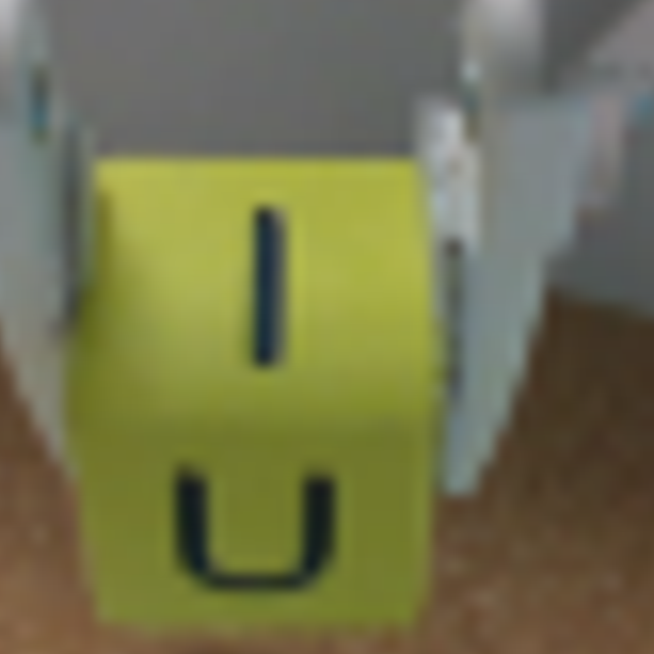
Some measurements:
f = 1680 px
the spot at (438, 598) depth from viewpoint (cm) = 24.0
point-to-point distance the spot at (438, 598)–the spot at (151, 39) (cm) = 24.7
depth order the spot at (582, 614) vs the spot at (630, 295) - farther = spot at (630, 295)
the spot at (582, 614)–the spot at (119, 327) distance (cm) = 11.3
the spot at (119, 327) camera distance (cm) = 16.1
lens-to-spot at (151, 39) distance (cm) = 44.9
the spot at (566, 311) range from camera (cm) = 44.4
